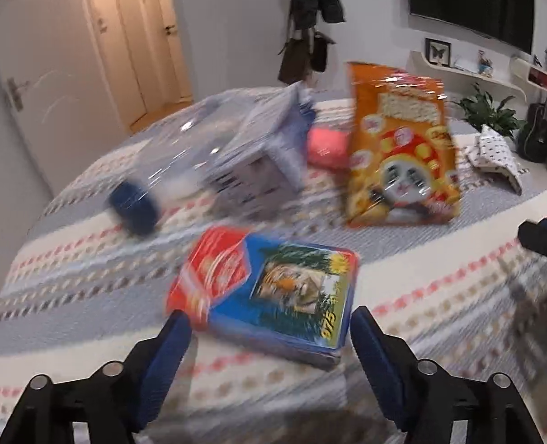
### Compared with point (58, 156), is point (72, 401) closer to the camera?
[1] No
[2] Yes
2

### Compared with point (340, 36), is point (249, 410) closer to the camera?
[1] No
[2] Yes
2

### Compared with point (370, 231), is point (84, 127) closer to the camera?
[1] No
[2] Yes
1

### Would you say point (468, 268) lies more than 0.1 m from where the camera is?
[1] Yes
[2] No
1

### Straight-line distance, point (468, 268) to point (249, 410)?
[1] 0.119 m
[2] 0.055 m
[3] 0.175 m
[4] 0.080 m
3

